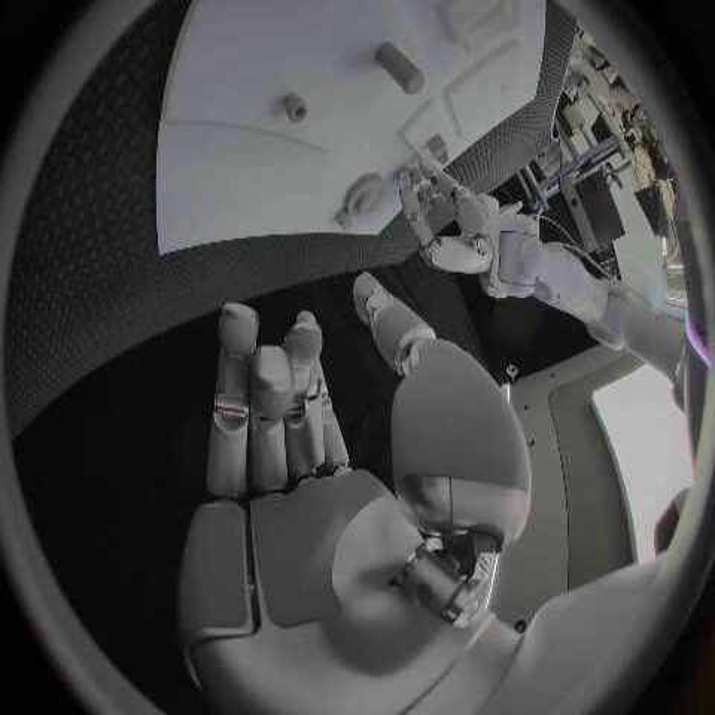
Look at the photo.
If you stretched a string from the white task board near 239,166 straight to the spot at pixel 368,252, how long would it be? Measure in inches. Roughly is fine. about 16 inches
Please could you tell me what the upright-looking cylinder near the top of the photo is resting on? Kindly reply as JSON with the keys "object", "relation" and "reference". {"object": "cylinder", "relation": "on", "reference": "white board"}
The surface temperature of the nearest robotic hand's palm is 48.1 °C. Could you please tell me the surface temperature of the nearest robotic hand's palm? It is 48.1 °C.
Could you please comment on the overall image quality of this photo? The image is somewhat soft and dim, with strong fisheye distortion and dark edges.
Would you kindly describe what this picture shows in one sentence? A fisheye view shows a grey robotic hand with its palm open in the foreground, while another robotic hand reaches toward a white surface with several small objects on it.
